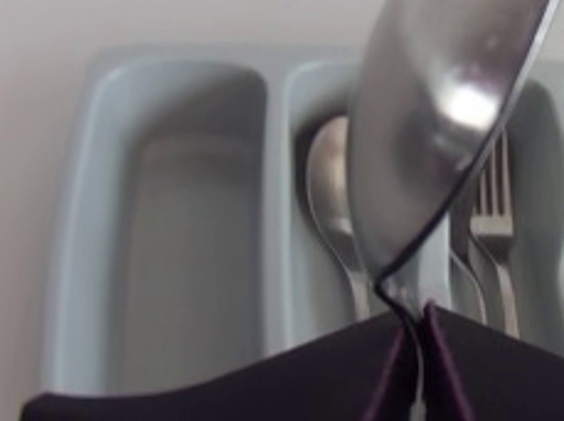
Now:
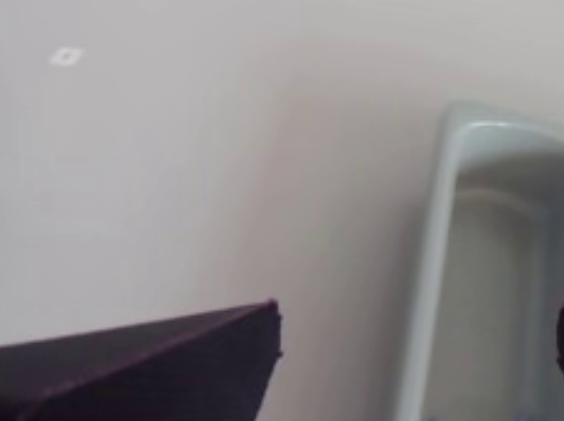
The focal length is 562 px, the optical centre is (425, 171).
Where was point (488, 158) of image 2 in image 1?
[162, 104]
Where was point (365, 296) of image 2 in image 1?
hidden
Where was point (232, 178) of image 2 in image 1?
out of view
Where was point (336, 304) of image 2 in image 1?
[38, 299]
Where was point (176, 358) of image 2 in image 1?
on the gripper
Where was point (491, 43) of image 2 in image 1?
out of view
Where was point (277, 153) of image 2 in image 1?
out of view
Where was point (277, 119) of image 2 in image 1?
out of view
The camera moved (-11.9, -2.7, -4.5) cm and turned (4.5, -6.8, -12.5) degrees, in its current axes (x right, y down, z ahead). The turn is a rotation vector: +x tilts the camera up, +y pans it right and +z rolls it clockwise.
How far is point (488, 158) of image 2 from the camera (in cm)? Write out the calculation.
In image 1: (162, 104)
Lens distortion: too large to triangulate
Depth ≈ 29.5 cm
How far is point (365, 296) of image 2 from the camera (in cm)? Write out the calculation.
In image 1: hidden, so can't triangulate
Depth ≈ 27.7 cm
